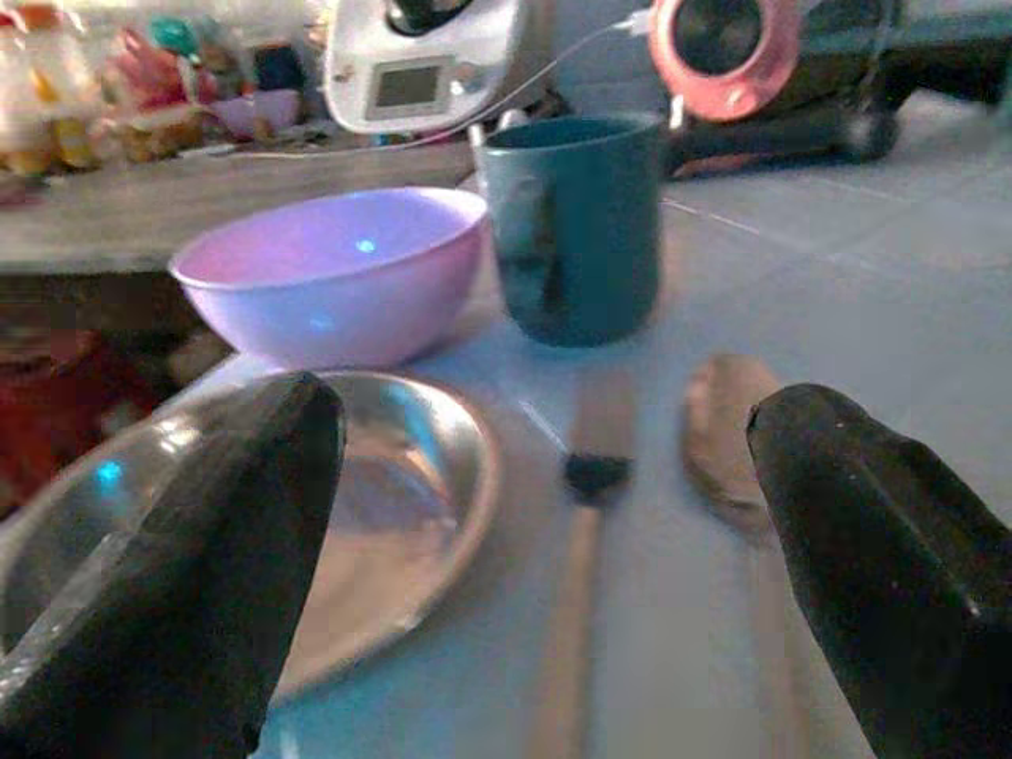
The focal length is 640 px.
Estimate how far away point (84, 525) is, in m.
0.20
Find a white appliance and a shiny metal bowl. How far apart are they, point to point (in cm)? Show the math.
White appliance: pixel (396, 79), depth: about 81.6 cm
Shiny metal bowl: pixel (413, 513), depth: about 19.4 cm
Difference in the image plane: about 43.3 cm
Depth difference = 81.6 - 19.4 = 62.2 cm
Distance = sqrt(difference in the image plane^2 + depth difference^2) = sqrt(43.3^2 + 62.2^2) = 75.8 cm
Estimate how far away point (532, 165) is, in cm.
23.4
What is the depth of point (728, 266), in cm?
34.7
